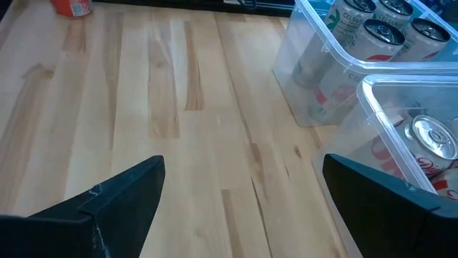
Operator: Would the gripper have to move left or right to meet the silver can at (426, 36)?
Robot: right
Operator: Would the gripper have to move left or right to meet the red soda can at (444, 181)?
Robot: right
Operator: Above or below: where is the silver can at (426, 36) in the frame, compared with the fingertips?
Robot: above
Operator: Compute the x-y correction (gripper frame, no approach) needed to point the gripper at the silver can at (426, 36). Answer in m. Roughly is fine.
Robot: right by 0.26m, up by 0.06m
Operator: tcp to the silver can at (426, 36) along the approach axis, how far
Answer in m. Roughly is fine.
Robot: ~0.24m
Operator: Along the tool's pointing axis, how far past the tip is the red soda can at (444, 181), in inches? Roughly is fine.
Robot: ~4in
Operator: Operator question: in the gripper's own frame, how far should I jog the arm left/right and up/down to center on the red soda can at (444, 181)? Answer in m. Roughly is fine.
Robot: right by 0.21m, down by 0.08m
